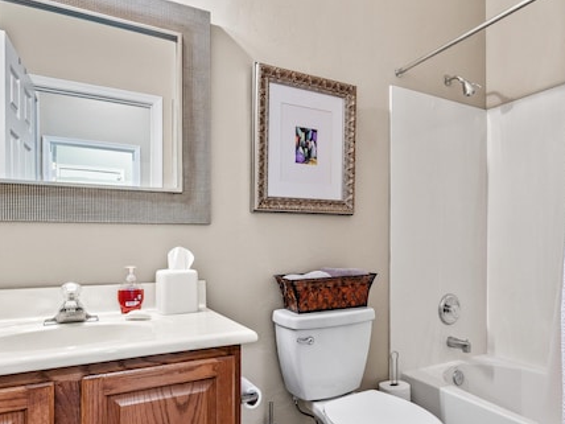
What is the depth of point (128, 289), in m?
1.36
